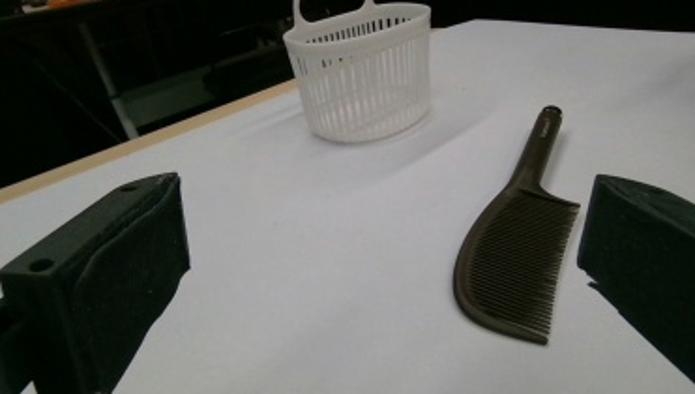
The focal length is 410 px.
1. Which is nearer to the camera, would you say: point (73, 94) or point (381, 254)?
Point (381, 254), it seems.
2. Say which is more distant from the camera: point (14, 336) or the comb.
The comb is the farther one.
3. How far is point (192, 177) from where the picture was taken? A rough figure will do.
About 36 cm.
